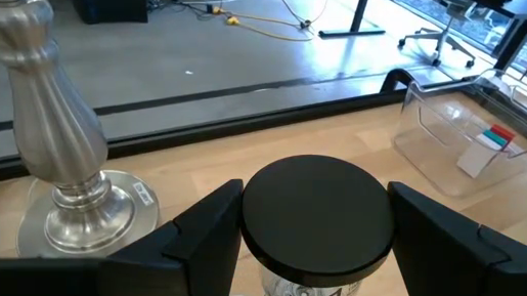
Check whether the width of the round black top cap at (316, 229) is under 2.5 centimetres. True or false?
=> False
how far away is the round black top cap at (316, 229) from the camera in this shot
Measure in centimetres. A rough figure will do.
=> Around 9 centimetres
